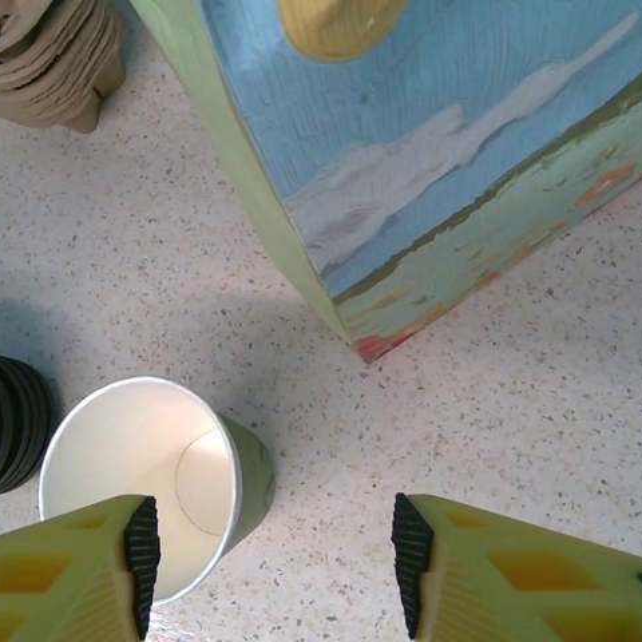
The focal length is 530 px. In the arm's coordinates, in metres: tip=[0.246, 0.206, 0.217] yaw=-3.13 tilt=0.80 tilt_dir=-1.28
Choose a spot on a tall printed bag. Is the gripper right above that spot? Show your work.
Tall printed bag: pixel (439, 134)
Where the gripper would land: (378, 497)
Gap right in the image: about 0.037 m
Gap up in the image: about 0.090 m
Image right, in the arm's axes = (cos(yaw), sin(yaw)) = (cos(-3.13), sin(-3.13)) = (-1.000, -0.012)
Image up, in the arm's axes = (-sin(yaw), cos(yaw)) = (0.012, -1.000)
Move = gap right * image right + gap up * image up = 0.037 * (-1.000, -0.012) + 0.090 * (0.012, -1.000) = (-0.036, -0.090) m
Goal = tip + move = (0.246, 0.206) + (-0.036, -0.090) = (0.210, 0.116) m
Distance to move = sqrt((-0.036)^2 + (-0.090)^2) = 0.097 m
Lined up (within 0.02 m)? 0.097 >= 0.02, so no
